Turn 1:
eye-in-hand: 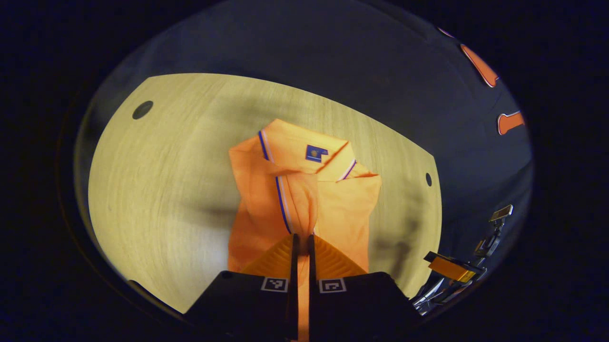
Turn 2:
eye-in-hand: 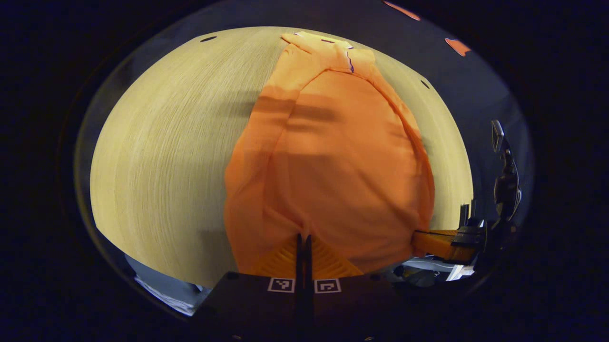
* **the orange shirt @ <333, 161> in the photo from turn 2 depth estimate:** 174 mm.
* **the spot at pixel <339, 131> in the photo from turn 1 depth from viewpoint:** 292 mm.
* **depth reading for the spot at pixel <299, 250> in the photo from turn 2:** 108 mm.
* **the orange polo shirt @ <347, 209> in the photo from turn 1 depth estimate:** 231 mm.
